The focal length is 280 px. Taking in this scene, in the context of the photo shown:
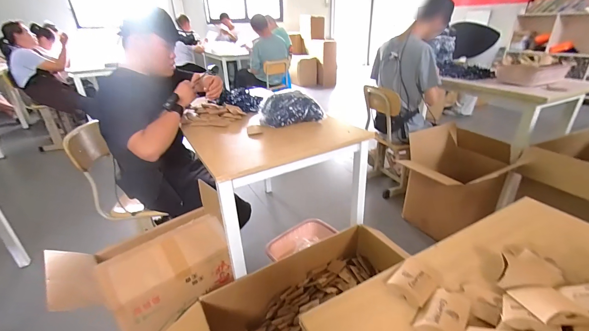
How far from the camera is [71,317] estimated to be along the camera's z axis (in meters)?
1.032

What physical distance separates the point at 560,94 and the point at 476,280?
1.627 meters

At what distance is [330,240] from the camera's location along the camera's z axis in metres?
1.189

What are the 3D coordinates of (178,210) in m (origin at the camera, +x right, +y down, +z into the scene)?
(-0.525, 0.205, 1.288)

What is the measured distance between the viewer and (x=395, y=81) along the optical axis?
1.706 m

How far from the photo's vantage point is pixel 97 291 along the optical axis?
2.985 ft

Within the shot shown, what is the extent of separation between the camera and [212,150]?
1.258 metres

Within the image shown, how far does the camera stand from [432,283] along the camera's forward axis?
1.470 ft

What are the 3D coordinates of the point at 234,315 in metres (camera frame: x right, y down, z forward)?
(-0.214, 0.538, 1.020)

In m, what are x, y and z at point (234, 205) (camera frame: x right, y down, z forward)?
(-0.185, 0.123, 0.875)

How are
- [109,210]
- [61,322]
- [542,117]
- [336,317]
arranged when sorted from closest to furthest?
[336,317] → [61,322] → [109,210] → [542,117]

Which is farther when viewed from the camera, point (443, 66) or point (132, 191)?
point (443, 66)

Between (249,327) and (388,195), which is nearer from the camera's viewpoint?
(249,327)

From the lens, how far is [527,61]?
154.4 centimetres

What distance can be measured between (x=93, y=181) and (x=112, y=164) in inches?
4.35

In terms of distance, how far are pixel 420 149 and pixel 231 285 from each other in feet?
3.952

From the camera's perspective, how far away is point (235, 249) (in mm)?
926

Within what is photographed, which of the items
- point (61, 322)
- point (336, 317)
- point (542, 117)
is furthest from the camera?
point (542, 117)

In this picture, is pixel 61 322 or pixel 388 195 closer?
pixel 61 322

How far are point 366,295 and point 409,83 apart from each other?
59.30 inches

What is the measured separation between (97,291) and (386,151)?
1.874 metres

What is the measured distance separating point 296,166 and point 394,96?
38.85 inches

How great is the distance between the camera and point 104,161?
1287 mm
